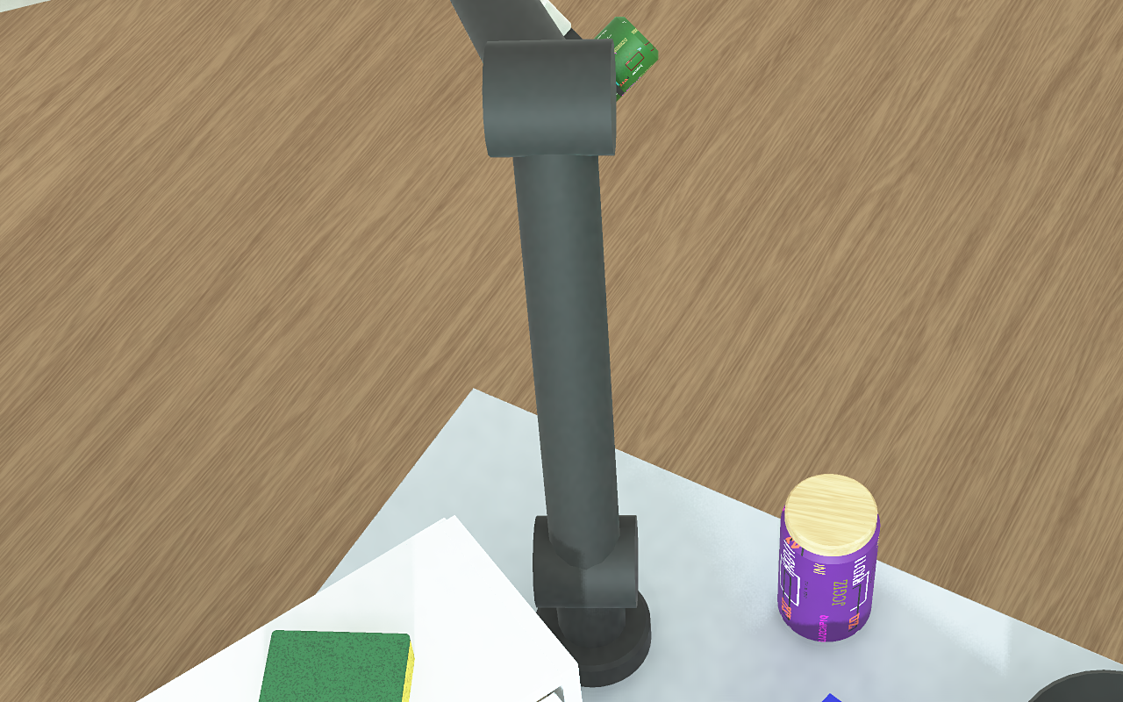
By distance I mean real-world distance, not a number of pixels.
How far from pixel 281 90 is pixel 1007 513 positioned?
60.58 inches

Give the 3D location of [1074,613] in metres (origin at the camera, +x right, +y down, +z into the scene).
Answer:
(0.722, 0.370, 2.696)

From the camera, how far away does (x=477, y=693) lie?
147.2 cm

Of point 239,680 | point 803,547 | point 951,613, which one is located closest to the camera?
point 239,680

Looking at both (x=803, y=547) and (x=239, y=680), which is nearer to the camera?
(x=239, y=680)

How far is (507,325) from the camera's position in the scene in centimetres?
310.9

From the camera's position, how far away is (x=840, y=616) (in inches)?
66.72

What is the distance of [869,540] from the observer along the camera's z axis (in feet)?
5.361

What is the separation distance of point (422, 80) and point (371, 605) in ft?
6.880

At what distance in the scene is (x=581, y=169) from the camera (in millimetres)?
1333

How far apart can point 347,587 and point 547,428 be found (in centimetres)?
20.8

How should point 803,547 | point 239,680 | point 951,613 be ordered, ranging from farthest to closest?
point 951,613, point 803,547, point 239,680

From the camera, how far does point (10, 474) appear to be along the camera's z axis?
9.776ft

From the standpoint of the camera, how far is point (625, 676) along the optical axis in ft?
5.627

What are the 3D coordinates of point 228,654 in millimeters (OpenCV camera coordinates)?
(-262, 239, 1510)

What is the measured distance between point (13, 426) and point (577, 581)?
5.505 ft

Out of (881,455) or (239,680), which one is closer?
(239,680)

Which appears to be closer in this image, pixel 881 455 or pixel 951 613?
pixel 951 613

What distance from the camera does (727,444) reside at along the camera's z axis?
2.926 metres

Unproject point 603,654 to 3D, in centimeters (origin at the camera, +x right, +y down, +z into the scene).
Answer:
(3.7, 26.9, 169.9)

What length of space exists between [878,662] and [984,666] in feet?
0.307

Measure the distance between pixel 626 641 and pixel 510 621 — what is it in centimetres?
22.3

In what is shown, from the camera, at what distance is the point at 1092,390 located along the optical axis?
2.947m
